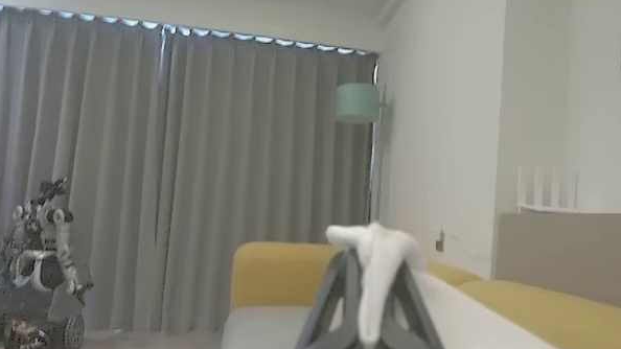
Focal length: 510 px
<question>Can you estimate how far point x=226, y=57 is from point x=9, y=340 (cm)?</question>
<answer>About 220.9cm</answer>
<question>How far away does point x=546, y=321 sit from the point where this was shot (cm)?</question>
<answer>About 97.4cm</answer>
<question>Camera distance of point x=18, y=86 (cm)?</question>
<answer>About 353.6cm</answer>
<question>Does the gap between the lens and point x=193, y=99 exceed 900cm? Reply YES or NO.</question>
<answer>NO</answer>
